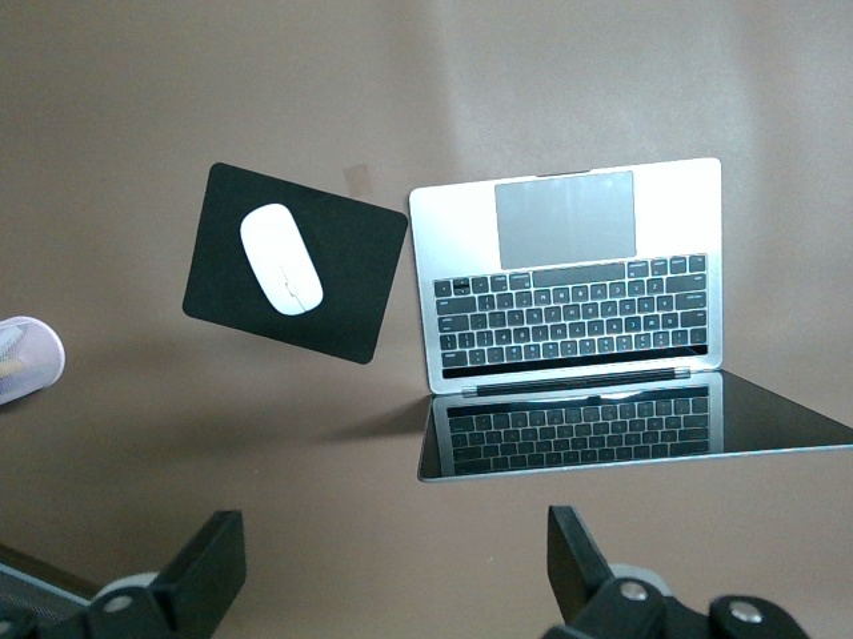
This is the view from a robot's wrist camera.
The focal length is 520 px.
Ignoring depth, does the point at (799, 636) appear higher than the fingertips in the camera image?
No
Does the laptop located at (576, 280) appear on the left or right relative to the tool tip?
Right
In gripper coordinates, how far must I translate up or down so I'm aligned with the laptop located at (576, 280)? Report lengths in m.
0.08 m up
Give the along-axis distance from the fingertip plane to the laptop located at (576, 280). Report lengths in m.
~0.36 m
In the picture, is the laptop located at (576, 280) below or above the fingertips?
Above
